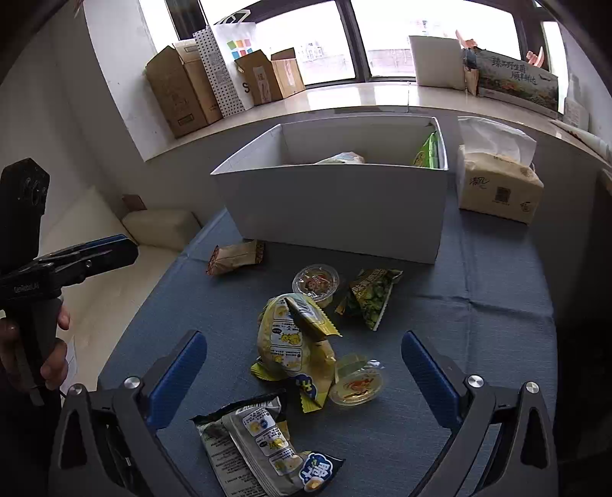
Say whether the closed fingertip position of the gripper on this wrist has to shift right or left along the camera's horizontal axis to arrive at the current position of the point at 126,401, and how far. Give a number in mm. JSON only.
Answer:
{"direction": "left", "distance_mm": 58}

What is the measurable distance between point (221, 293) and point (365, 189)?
22.0cm

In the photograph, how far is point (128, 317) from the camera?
0.708 m

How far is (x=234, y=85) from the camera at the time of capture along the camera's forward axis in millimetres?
620

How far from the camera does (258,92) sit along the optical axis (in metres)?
0.673

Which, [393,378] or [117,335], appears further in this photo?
[117,335]

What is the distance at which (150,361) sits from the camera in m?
0.249

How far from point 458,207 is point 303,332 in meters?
0.302

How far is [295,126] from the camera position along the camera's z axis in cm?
38.8

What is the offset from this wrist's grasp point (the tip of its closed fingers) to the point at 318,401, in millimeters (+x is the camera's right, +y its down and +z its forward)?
(12, 69, 30)

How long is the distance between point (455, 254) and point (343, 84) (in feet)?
2.785

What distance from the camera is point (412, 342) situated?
95 millimetres

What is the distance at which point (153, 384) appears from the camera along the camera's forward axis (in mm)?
64

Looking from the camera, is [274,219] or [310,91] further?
[310,91]

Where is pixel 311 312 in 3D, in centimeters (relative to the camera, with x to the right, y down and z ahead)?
(0.7, 3.5, 17.1)

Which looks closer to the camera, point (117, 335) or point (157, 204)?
point (117, 335)

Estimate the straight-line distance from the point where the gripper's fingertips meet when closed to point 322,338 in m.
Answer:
0.043

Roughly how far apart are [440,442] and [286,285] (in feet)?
0.778

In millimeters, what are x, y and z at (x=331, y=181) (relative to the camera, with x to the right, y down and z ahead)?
(29, -83, 222)

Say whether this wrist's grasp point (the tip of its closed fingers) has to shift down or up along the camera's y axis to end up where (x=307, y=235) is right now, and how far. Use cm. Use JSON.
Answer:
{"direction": "up", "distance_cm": 7.4}

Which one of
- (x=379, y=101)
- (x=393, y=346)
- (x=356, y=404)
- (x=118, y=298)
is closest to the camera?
(x=356, y=404)

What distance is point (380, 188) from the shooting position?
0.205 metres

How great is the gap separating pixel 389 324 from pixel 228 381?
173 millimetres

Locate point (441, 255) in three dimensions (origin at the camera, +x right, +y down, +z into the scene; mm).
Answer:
(168, -11, 249)

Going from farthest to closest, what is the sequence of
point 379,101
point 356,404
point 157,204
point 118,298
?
point 157,204
point 118,298
point 379,101
point 356,404

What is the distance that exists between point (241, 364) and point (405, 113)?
1.503 ft

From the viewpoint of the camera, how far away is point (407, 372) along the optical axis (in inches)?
6.99
